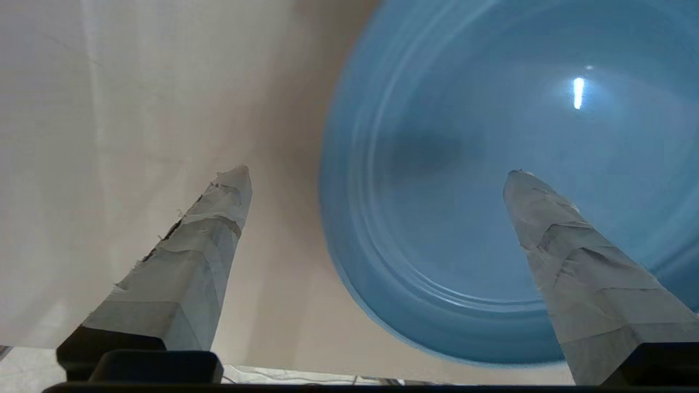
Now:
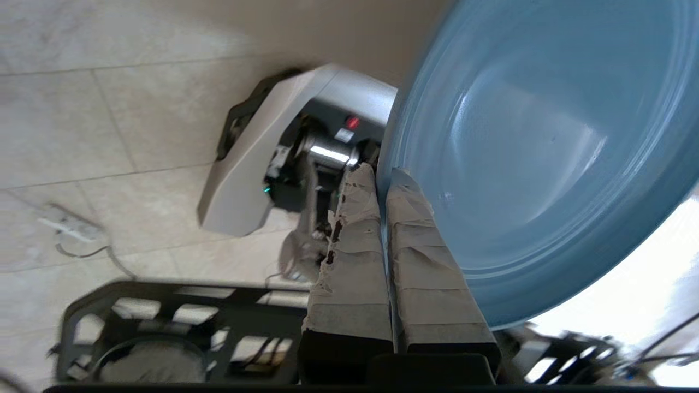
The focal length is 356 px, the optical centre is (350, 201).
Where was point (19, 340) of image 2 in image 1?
out of view
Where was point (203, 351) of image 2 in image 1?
out of view
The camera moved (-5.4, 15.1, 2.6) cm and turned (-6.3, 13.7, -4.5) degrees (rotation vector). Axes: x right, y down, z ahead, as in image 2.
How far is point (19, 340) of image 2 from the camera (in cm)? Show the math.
Same point in image 1: out of view, so can't triangulate
Depth: about 142.0 cm
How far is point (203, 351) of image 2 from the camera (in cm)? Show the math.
Same point in image 1: out of view, so can't triangulate
Depth: about 32.9 cm
